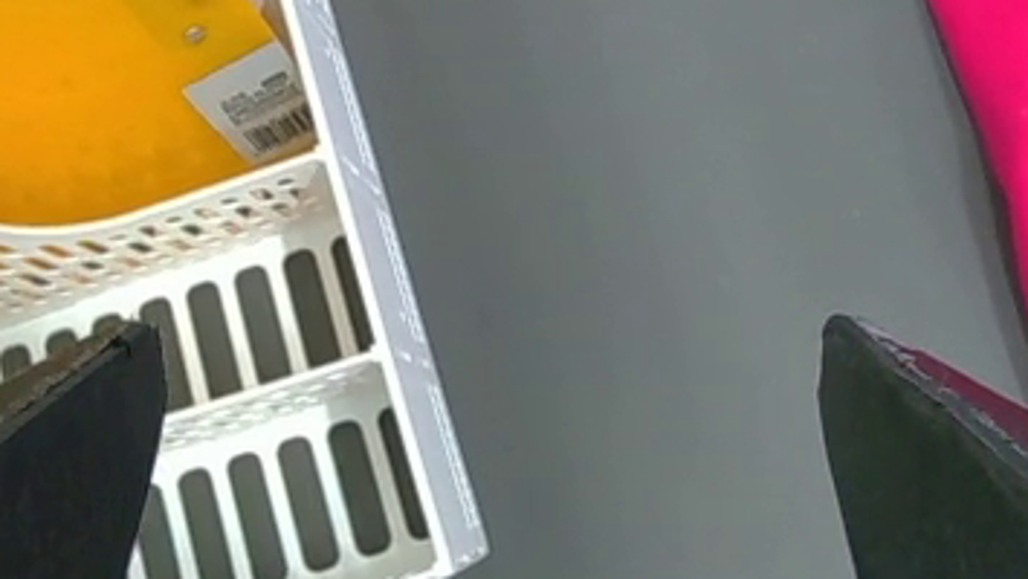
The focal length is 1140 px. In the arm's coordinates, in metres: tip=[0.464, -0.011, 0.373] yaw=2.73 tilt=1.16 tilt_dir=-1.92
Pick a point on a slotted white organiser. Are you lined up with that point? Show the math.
Slotted white organiser: at (311, 487)
Spot straight below the gripper: (617, 478)
Offset right in the image ≈ -0.132 m
Offset up in the image ≈ -0.003 m
Image right, in the arm's axes = (cos(yaw), sin(yaw)) = (cos(2.73), sin(2.73)) = (-0.916, 0.400)
Image up, in the arm's axes = (-sin(yaw), cos(yaw)) = (-0.400, -0.916)
Move = offset right × image right + offset up × image up = -0.132 × (-0.916, 0.400) + (-0.003) × (-0.400, -0.916) = (0.122, -0.050) m
New position = tip + move = (0.464, -0.011) + (0.122, -0.050) = (0.586, -0.061) m
Distance to move = √(0.122² + (-0.050)²) = 0.132 m
Lined up (within 0.02 m)? 0.132 ≥ 0.02, so no
